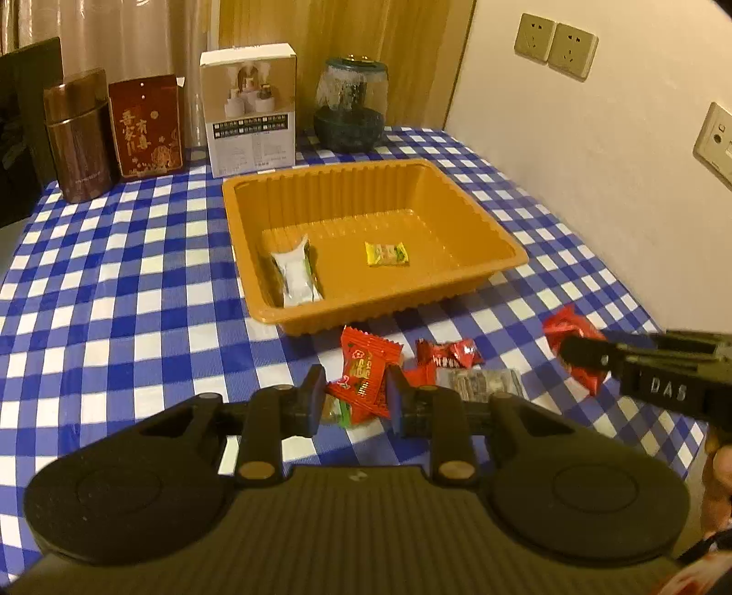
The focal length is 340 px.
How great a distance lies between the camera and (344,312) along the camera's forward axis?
0.927ft

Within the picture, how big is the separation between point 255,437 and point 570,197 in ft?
1.96

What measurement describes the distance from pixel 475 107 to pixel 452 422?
0.73 meters

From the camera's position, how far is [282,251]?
14.60 inches

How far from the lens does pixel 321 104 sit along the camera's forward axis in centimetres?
50.2

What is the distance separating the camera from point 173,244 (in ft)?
1.17

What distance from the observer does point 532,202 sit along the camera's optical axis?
1.770 feet

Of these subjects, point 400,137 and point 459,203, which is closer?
point 459,203

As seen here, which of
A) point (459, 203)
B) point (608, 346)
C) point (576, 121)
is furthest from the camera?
point (576, 121)

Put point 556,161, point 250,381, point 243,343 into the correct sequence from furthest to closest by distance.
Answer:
1. point 556,161
2. point 243,343
3. point 250,381

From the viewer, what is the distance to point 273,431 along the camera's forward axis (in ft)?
0.25

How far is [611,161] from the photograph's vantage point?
0.39 meters

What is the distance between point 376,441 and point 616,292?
1.387ft

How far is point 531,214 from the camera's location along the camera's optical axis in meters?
0.51

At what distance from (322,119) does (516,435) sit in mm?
560

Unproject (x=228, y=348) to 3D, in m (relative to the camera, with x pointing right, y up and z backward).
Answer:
(-0.112, -0.052, -0.279)

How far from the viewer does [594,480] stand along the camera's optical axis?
0.05 meters

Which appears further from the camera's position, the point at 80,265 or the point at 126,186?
the point at 126,186

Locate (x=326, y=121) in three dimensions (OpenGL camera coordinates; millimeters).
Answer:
(-50, 277, -516)

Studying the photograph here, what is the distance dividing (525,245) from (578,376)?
0.30 m

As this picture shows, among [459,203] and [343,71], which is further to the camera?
[343,71]

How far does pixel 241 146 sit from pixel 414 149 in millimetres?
329

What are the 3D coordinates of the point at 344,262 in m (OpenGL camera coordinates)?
(-0.013, 0.028, -0.371)
